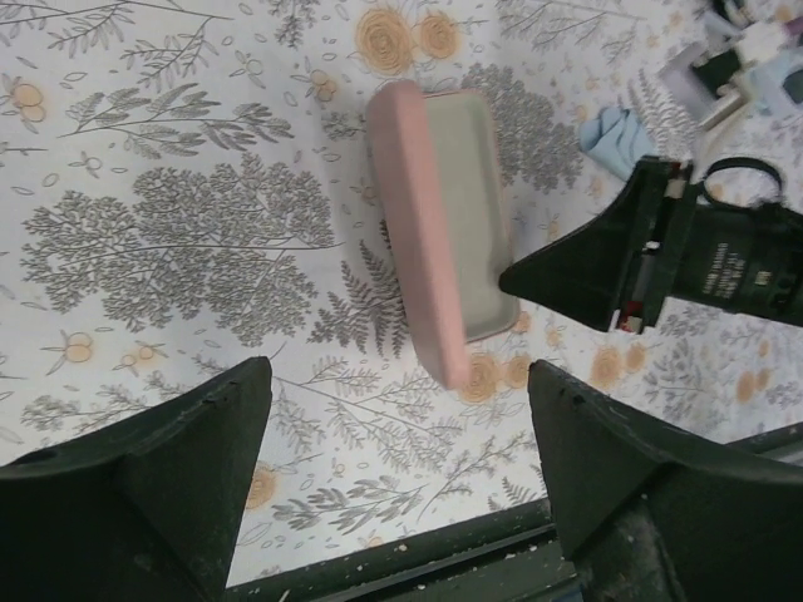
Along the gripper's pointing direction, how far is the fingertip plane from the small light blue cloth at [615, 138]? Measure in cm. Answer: 28.5 centimeters forward.
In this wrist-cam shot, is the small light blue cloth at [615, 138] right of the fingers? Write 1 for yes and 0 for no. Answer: 1
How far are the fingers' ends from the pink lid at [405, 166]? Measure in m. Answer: My estimate: 0.138 meters.
